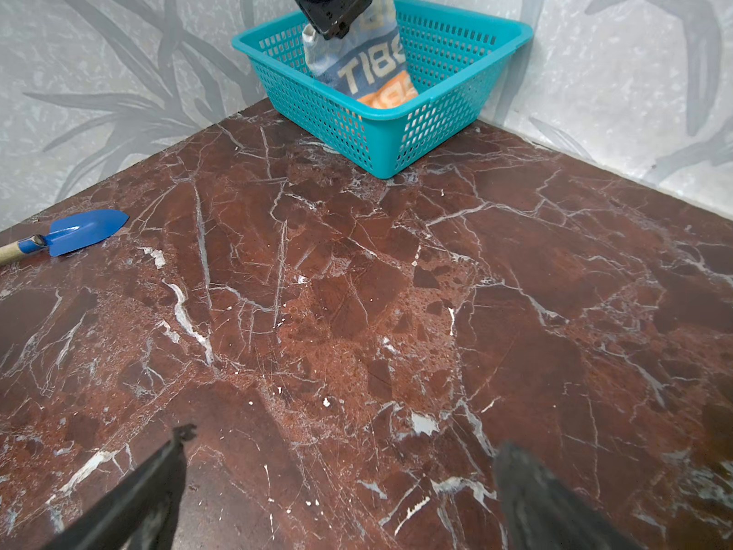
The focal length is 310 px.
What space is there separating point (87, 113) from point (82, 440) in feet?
1.52

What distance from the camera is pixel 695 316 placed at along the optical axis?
294 millimetres

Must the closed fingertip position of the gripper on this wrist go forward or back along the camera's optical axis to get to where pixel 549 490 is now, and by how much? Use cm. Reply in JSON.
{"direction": "back", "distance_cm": 1.8}

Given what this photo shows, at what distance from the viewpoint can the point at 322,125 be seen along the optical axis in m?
0.42

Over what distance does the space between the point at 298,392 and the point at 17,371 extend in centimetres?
28.8

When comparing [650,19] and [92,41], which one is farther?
[92,41]

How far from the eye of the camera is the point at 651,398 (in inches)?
10.06

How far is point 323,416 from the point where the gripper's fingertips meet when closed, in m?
0.17

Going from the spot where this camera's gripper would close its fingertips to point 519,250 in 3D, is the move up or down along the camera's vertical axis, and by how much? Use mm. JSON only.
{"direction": "up", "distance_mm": 75}

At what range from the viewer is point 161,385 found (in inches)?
10.39

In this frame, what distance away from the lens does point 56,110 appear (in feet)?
1.37

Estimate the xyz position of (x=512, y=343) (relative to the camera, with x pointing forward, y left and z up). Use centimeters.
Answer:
(28.2, -12.4, -5.6)

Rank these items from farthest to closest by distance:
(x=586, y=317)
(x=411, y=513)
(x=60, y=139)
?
1. (x=60, y=139)
2. (x=586, y=317)
3. (x=411, y=513)

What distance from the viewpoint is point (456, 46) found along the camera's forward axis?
0.47m

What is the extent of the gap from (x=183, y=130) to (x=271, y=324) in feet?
1.53

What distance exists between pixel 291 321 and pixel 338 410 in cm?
9.2

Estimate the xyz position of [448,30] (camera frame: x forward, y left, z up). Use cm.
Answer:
(46.8, -11.6, 33.5)

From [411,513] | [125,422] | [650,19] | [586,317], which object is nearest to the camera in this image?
[411,513]

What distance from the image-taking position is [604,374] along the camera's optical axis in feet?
0.87

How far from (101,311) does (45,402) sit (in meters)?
0.09

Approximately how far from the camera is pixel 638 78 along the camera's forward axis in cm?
37.7

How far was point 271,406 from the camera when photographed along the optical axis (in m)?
0.25

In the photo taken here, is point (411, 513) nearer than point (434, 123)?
Yes

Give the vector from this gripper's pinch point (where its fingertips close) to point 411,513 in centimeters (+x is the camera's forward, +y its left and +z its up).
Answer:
(12.0, -4.0, -10.1)

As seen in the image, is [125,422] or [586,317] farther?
[586,317]

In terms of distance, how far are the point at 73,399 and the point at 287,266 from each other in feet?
0.74

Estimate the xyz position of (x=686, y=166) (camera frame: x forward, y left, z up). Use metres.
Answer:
(0.389, -0.357, 0.115)
